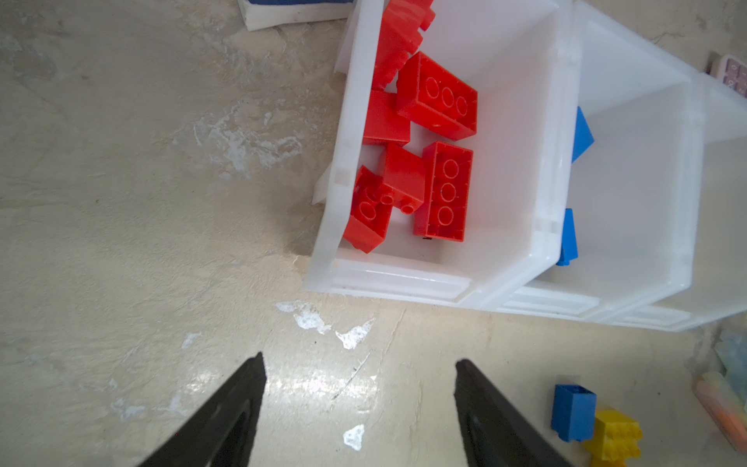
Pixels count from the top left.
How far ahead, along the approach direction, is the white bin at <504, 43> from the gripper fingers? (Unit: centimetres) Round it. Close to 14 cm.
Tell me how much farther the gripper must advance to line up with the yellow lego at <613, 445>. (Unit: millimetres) 67 mm along the approach axis.
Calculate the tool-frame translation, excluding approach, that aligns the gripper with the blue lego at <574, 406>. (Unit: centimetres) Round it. To line the gripper up with the blue lego at <574, 406> in its own frame, it should move 19 cm to the right and 15 cm down.
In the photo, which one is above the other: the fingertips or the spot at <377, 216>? In the photo, the spot at <377, 216> is above the fingertips.
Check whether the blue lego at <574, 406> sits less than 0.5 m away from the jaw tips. Yes.
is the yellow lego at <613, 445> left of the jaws No.
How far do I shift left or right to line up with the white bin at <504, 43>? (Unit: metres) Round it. 0.10 m to the right, roughly.
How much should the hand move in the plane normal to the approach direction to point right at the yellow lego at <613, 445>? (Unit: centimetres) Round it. It's 23 cm to the right and 19 cm down in the gripper's frame.
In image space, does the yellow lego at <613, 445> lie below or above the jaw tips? In the shot, the yellow lego at <613, 445> is below the jaw tips.
